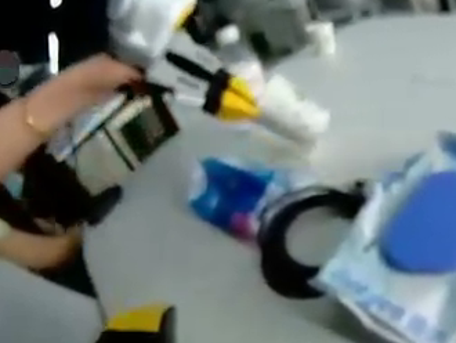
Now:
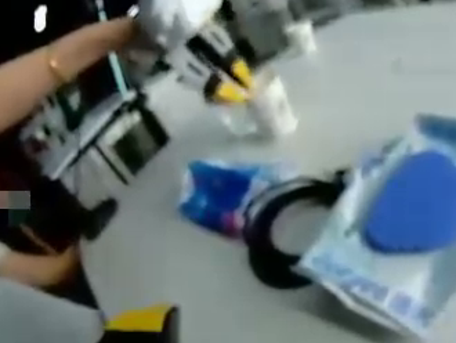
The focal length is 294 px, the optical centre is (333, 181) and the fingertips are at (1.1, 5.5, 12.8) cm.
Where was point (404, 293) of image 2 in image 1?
[420, 315]
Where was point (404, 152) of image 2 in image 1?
[425, 170]
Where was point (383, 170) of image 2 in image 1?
[404, 187]
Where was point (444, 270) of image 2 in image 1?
out of view
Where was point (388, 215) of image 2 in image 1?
[407, 233]
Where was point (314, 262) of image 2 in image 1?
[332, 276]
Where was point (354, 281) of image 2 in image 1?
[372, 299]
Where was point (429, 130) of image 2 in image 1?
[450, 149]
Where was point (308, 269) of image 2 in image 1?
[326, 283]
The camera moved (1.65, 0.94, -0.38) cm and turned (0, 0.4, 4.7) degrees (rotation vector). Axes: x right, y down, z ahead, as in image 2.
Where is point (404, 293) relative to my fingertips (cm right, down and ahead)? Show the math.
Same point in image 1: (420, 315)
Lens distortion: too large to triangulate
Depth ≈ 17.6 cm
Right of the camera ≈ 4.6 cm
Down from the camera ≈ 7.2 cm
Offset = (right, down, depth) - fingertips = (4.6, 7.2, 17.6) - (1.1, 5.5, 12.8) = (3.5, 1.7, 4.8) cm
Between the fingers? no
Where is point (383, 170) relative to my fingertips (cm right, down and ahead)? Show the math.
Same point in image 1: (404, 187)
Lens distortion: small
Corrected for the turn = (404, 187) rotated by (0, -0.4, -4.7) degrees = (402, 181)
Disparity in x = 402 - 383 = 19 px
Pixels from centre = 402 - 333 = 69 px
Depth = (focal length × move right - pixels from centre × move ahead) / disparity = (294 × 1.65 - 69 × (-0.38)) / 19 = (485.1 - (-26.22)) / 19 = 511.32 / 19 = 26.9 cm
Right of the camera = (x - centre x) × depth / focal length = (383 - 333) × 26.9 / 294 = 4.6 cm
Down from the camera = (y - centre y) × depth / focal length = (170 - 181) × 26.9 / 294 = -1.0 cm
Offset = (right, down, depth) - fingertips = (4.6, -1.0, 26.9) - (1.1, 5.5, 12.8) = (3.5, -6.5, 14.1) cm
Between the fingers? no
